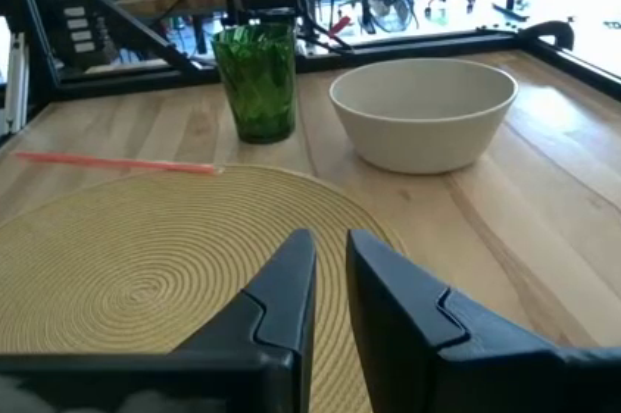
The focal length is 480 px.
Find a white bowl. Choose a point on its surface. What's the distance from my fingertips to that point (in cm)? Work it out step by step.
Where the fingertips would meet: at (340, 255), depth ≈ 10.9 cm
White bowl: at (421, 108), depth ≈ 51.3 cm
Forward = object depth − fingertip depth = 51.3 − 10.9 = 40.4 cm
Right of the fingertips ≈ 12.6 cm
Down from the fingertips ≈ -8.8 cm
Distance = √(forward² + right² + down²) = √(40.4² + 12.6² + (-8.8)²) = 43.2 cm
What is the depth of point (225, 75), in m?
0.48
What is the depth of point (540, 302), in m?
0.29
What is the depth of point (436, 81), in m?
0.50
